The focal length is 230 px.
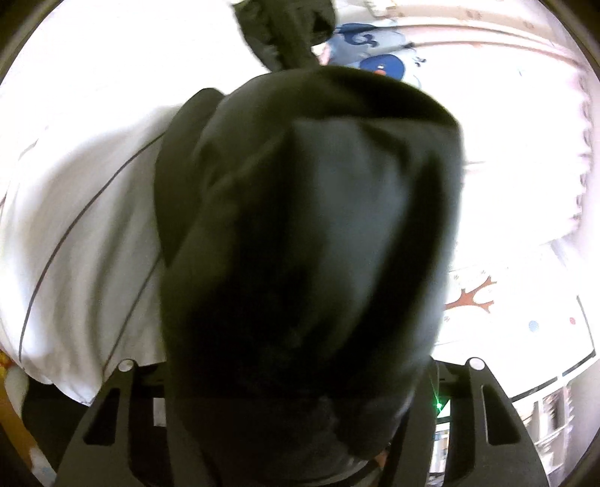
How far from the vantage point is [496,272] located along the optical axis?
54.79 inches

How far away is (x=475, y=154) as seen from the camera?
0.899 metres

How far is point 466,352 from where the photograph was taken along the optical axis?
1.181 m

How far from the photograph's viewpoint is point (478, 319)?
1.271 m

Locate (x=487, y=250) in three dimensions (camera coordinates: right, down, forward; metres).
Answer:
(1.413, -0.008, 1.313)

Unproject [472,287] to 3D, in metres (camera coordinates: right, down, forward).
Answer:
(1.383, 0.292, 1.454)

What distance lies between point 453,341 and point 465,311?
0.253m

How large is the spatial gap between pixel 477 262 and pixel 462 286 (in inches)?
9.35

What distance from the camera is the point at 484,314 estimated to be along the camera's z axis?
1.260 m

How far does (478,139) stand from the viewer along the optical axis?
0.833 m

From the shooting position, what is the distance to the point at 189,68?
19.3 cm

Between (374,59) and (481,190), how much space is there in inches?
36.27

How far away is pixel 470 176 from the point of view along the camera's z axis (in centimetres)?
95.1
